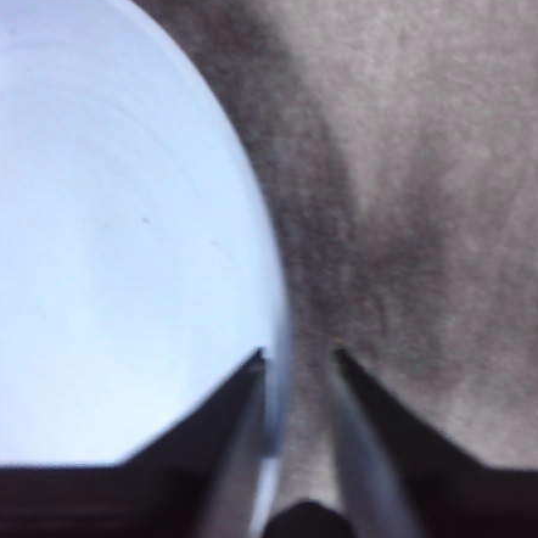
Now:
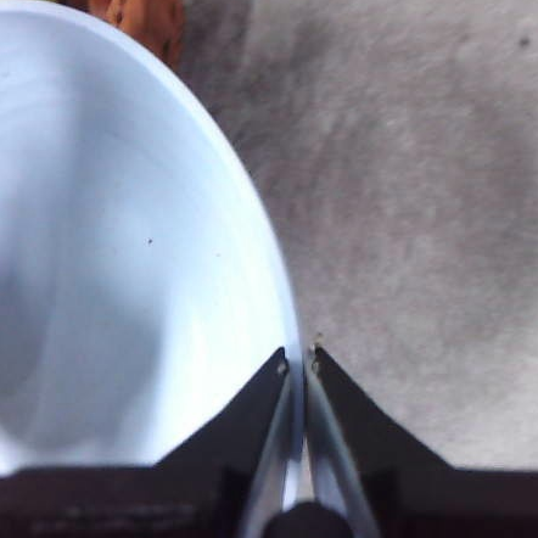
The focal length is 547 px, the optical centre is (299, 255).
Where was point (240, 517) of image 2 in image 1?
on the gripper
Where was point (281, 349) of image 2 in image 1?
on the gripper
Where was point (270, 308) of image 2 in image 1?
moved
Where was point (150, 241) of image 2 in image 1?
moved
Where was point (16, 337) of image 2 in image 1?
out of view
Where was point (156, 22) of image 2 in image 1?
out of view
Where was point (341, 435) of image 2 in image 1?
on the gripper
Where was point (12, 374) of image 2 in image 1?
out of view
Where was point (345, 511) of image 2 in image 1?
on the gripper
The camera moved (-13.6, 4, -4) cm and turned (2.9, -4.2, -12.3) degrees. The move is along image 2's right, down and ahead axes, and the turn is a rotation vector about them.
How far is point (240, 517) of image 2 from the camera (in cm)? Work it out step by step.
In image 1: it moves with the camera, so can't triangulate
Depth ≈ 7.1 cm
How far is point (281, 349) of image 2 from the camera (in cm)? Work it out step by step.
In image 1: it moves with the camera, so can't triangulate
Depth ≈ 12.5 cm
